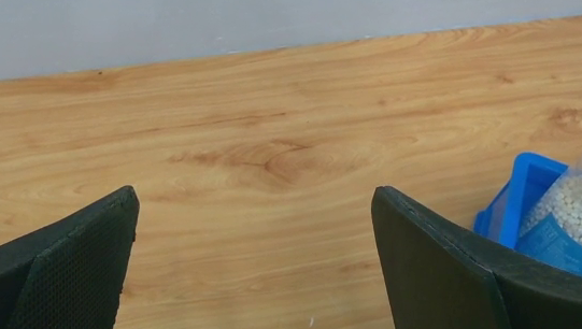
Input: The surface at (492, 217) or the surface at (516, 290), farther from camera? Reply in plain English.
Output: The surface at (492, 217).
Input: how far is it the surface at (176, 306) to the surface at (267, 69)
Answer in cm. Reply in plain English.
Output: It's about 26.2 cm.
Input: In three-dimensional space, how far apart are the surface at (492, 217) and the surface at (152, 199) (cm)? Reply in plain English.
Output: I'd say 27.2 cm.
